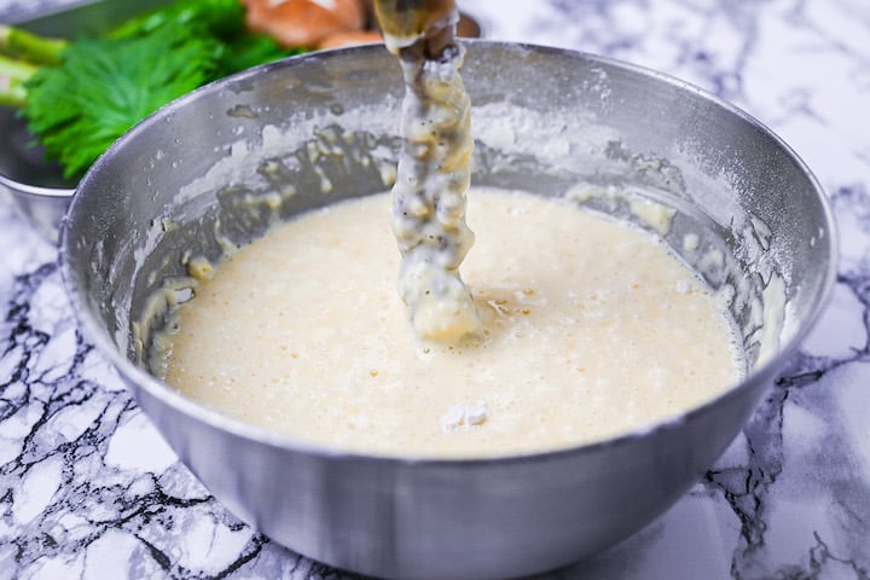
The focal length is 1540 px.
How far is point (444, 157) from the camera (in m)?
0.45
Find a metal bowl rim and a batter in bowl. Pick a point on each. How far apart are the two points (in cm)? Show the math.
Metal bowl rim: pixel (440, 463), depth ≈ 35.6 cm
Batter in bowl: pixel (460, 396), depth ≈ 45.0 cm
Gap across the image ≈ 1.1 cm
Depth gap = 45.0 - 35.6 = 9.4 cm
Straight-line distance = sqrt(gap across the image^2 + depth gap^2) = sqrt(1.1^2 + 9.4^2) = 9.5 cm
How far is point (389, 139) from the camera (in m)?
0.54
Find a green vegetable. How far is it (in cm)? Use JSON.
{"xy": [112, 88], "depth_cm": 58.3}
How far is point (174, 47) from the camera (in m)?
0.59
